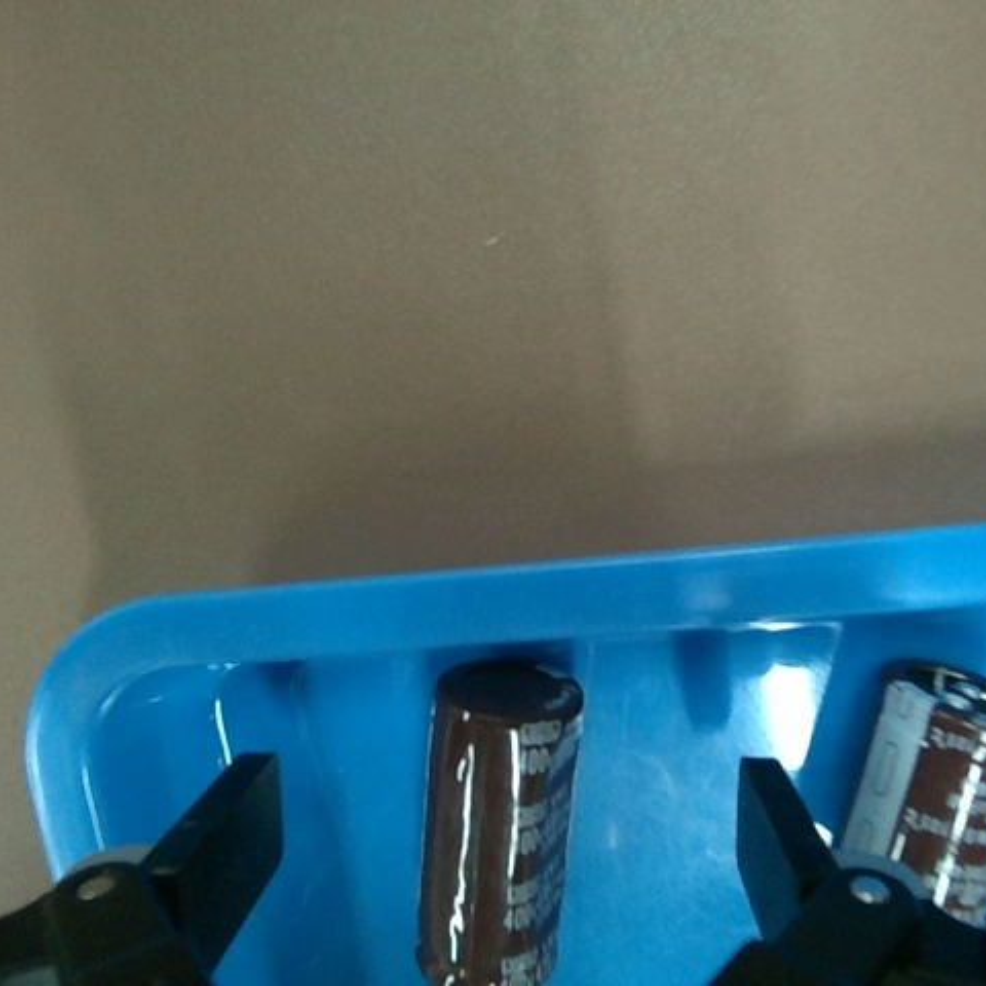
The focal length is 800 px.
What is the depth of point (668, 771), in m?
0.172
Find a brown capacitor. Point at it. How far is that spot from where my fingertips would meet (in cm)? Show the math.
Where the fingertips would meet: at (509, 802), depth ≈ 16.4 cm
Brown capacitor: at (502, 832), depth ≈ 14.5 cm
Forward = object depth − fingertip depth = 14.5 − 16.4 = -1.9 cm
Right of the fingertips ≈ 0.0 cm
Down from the fingertips ≈ -0.2 cm
Straight-line distance = √(forward² + right² + down²) = √((-1.9)² + 0.0² + (-0.2)²) = 1.9 cm
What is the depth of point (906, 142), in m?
0.146
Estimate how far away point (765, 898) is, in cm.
13.1
